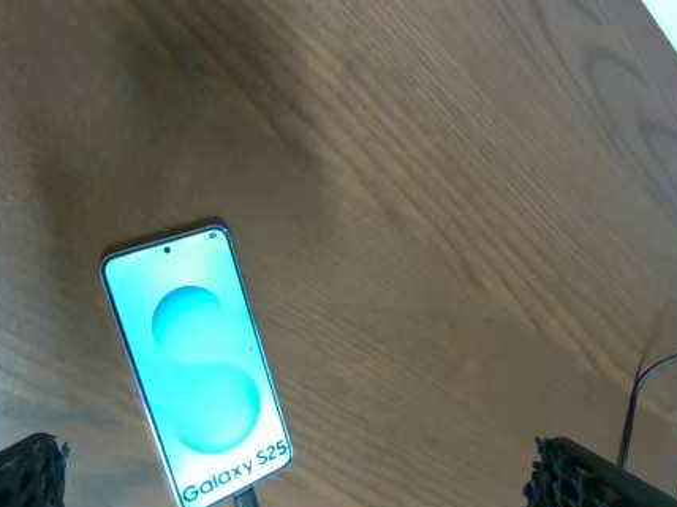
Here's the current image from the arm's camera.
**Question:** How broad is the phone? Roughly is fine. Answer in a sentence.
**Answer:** I'd say 7 centimeters.

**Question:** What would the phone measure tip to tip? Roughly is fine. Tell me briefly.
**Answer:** Somewhere around 14 centimeters.

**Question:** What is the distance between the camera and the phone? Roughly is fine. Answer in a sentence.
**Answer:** It's about 27 centimeters away.

